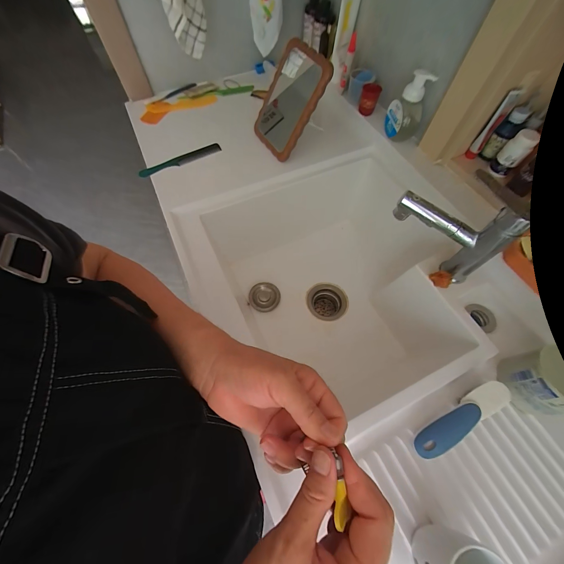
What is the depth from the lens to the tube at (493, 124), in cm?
52.5
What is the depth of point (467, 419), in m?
0.381
